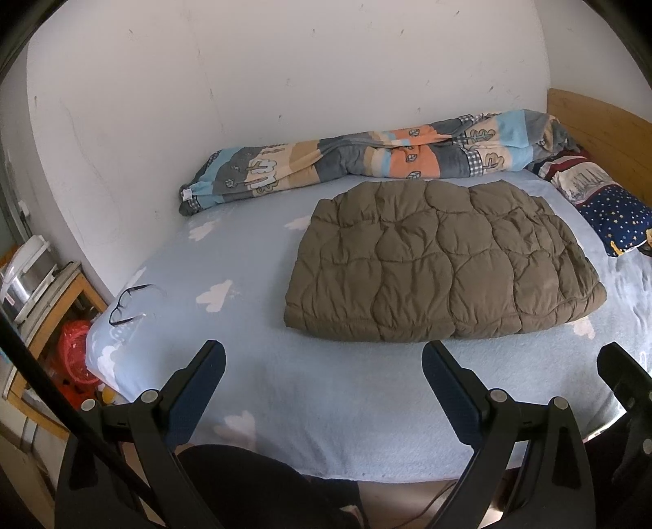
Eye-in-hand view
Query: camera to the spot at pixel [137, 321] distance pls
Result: Approx. 49.6 centimetres.
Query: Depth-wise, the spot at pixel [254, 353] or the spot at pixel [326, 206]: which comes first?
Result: The spot at pixel [254, 353].
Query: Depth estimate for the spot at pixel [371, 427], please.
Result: Approx. 26.6 centimetres.
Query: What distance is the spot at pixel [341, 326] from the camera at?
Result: Approx. 32.9 centimetres.
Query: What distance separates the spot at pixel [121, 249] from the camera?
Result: Approx. 67.4 centimetres.
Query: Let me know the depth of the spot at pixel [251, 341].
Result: Approx. 40.6 centimetres.
